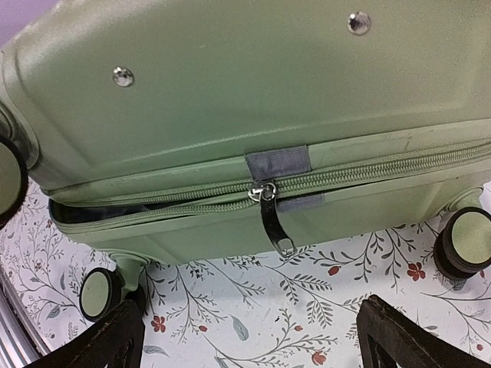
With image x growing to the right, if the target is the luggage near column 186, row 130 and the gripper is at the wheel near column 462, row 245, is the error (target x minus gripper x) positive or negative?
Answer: negative
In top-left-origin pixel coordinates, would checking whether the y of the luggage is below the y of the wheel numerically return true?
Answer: yes
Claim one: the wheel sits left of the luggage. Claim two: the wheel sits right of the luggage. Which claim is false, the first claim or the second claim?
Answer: the first claim
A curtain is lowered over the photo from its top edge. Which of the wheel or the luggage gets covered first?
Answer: the luggage
